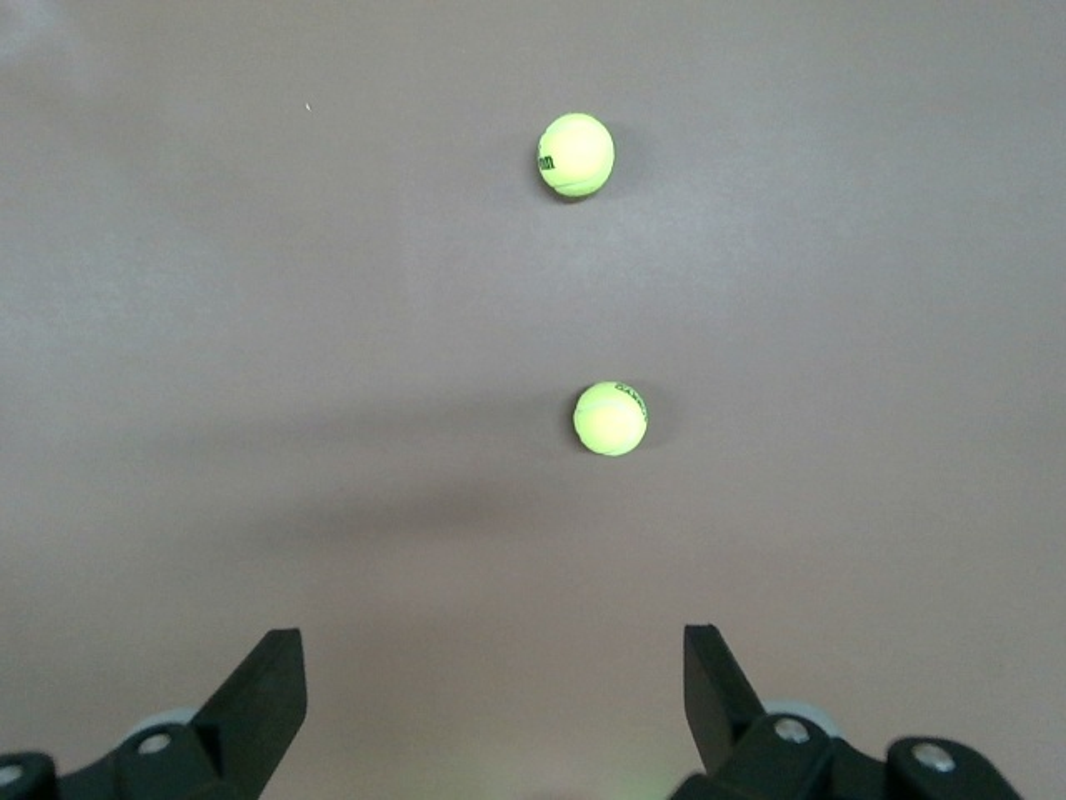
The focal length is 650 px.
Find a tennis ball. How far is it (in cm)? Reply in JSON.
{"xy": [575, 154], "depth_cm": 53.9}
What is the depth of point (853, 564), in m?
0.650
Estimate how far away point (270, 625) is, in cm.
67.9
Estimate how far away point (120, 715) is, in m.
0.701
